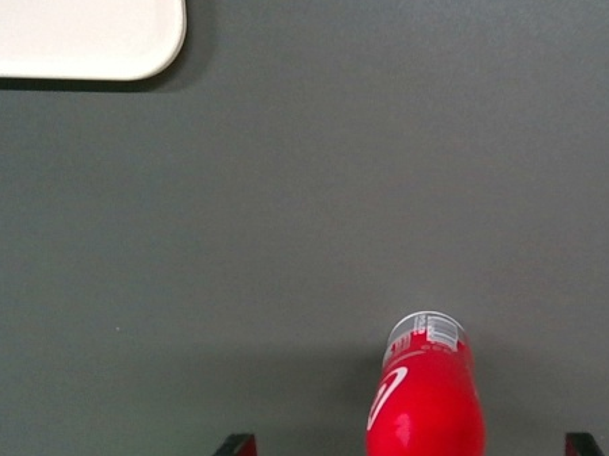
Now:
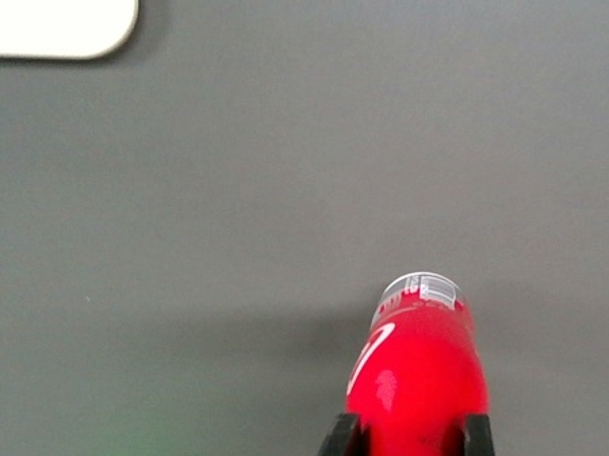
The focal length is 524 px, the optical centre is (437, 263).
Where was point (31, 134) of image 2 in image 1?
[72, 158]
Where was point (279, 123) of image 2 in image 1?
[321, 149]
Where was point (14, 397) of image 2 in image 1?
[35, 430]
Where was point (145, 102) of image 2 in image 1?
[186, 126]
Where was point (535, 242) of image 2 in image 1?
[588, 278]
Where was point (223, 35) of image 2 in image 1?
[269, 59]
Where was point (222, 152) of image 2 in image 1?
[262, 178]
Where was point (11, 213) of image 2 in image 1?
[47, 237]
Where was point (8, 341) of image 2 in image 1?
[34, 371]
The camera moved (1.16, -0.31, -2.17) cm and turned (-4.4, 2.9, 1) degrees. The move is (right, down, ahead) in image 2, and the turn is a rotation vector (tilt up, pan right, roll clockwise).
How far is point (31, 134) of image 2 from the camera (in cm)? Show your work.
Match in image 1: (72, 158)
Lens distortion: small
With the camera's turn undone = (72, 158) rotated by (4.4, -2.9, -1) degrees = (21, 118)
Disparity in y = 118 - 134 = -16 px
Pixels from centre = 118 - 263 = -145 px
Depth = (focal length * move down - pixels from centre * move ahead) / disparity = (524 * (-0.31) - (-145) * (-2.17)) / (-16) = (-162.44 - 314.65) / (-16) = -477.09 / (-16) = 29.8 cm
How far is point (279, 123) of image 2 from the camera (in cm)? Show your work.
Match in image 1: (321, 149)
Lens distortion: small
With the camera's turn undone = (321, 149) rotated by (4.4, -2.9, -1) degrees = (288, 107)
Disparity in y = 107 - 123 = -16 px
Pixels from centre = 107 - 263 = -156 px
Depth = (focal length * move down - pixels from centre * move ahead) / disparity = (524 * (-0.31) - (-156) * (-2.17)) / (-16) = (-162.44 - 338.52) / (-16) = -500.96 / (-16) = 31.3 cm
